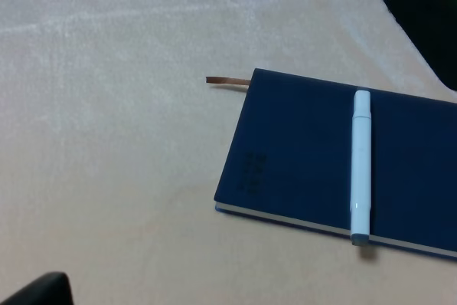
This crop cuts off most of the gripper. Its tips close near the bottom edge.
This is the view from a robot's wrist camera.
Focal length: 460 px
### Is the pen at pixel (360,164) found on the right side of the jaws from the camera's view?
yes

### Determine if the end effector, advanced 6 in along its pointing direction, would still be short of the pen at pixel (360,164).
yes

